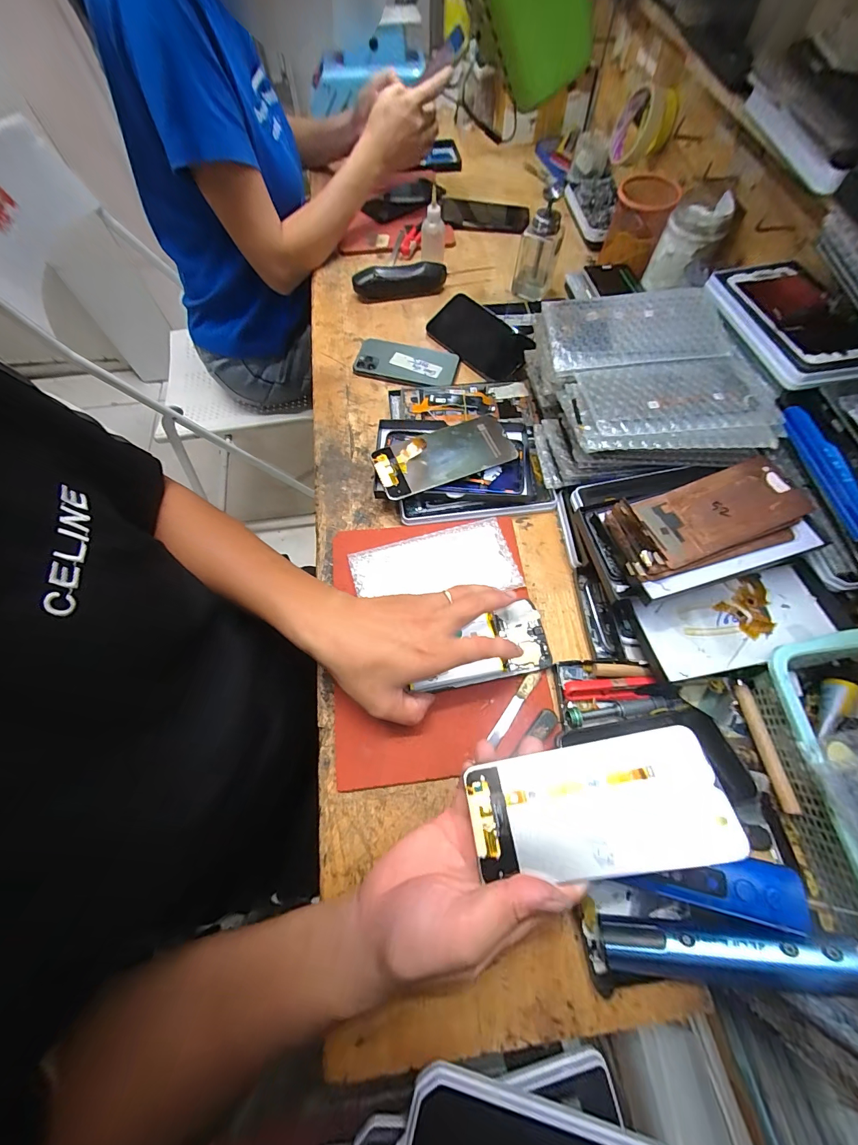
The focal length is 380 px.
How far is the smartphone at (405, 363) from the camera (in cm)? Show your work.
Edge pixels: (356, 356), (457, 374)
Physical size across the view ≈ 14.4 cm
Apparent size = sqrt((457 - 356)^2 + (374 - 356)^2) = 103 px
Distance = focal length * physical size / apparent size = 380 * 14.4 / 103 = 53.1 cm
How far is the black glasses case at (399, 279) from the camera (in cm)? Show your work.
Edge pixels: (352, 286), (447, 276)
Physical size across the view ≈ 14.7 cm
Apparent size = sqrt((447 - 352)^2 + (286 - 276)^2) = 96 px
Distance = focal length * physical size / apparent size = 380 * 14.7 / 96 = 58.2 cm
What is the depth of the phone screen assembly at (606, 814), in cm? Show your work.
Edge pixels: (473, 841), (727, 796)
Physical size across the view ≈ 16.8 cm
Apparent size = sqrt((727 - 473)^2 + (841 - 796)^2) = 258 px
Distance = focal length * physical size / apparent size = 380 * 16.8 / 258 = 24.7 cm
